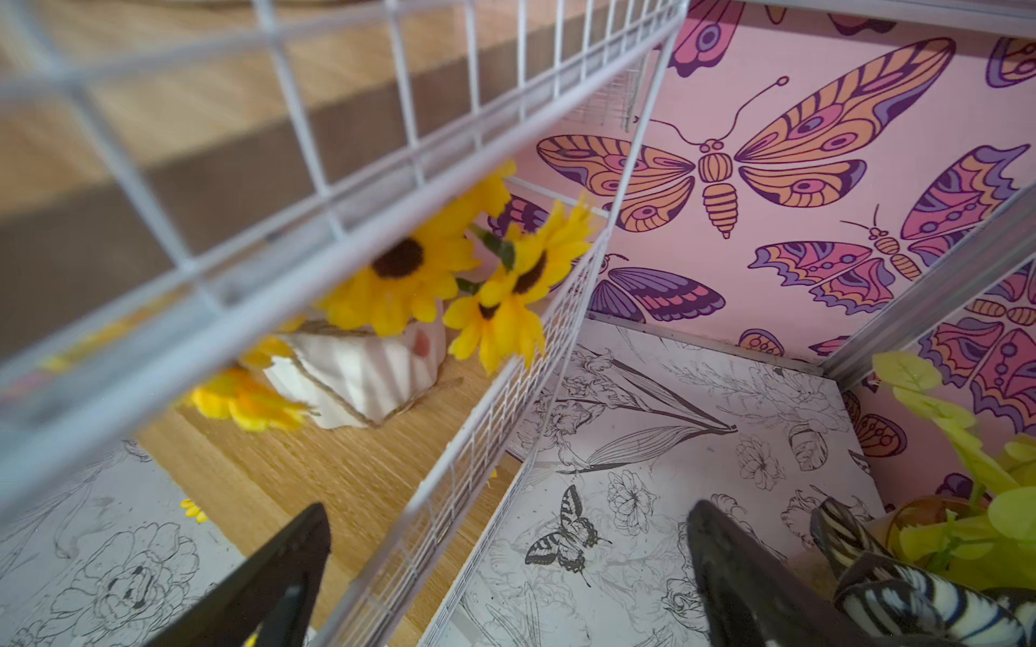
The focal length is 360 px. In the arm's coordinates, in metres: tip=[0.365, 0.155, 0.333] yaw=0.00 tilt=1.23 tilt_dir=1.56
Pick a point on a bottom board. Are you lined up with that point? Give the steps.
Bottom board: at (677, 423)
Where the gripper would land if it went straight down: (493, 644)
Gap right in the picture ≈ 0.232 m
Gap up in the picture ≈ 0.211 m
Picture right, in the arm's axes = (cos(yaw), sin(yaw)) = (cos(0.00), sin(0.00)) = (1.000, 0.000)
Picture up, in the arm's axes = (-sin(yaw), cos(yaw)) = (0.000, 1.000)
Move = gap right × picture right + gap up × picture up = 0.232 × (1.000, 0.000) + 0.211 × (0.000, 1.000) = (0.232, 0.211) m
Target = tip + move = (0.365, 0.155) + (0.232, 0.211) = (0.597, 0.366) m
Length of the move = √(0.232² + 0.211²) = 0.314 m
Lined up (within 0.02 m)? 0.314 ≥ 0.02, so no
